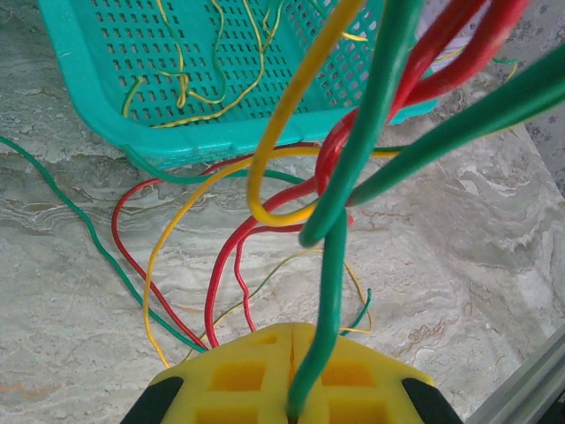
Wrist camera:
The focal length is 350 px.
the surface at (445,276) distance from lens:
14 inches.
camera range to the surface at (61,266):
8 inches.
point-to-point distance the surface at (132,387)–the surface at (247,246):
5 inches.
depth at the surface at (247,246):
11 inches.
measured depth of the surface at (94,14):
11 inches.
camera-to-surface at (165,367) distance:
9 inches.
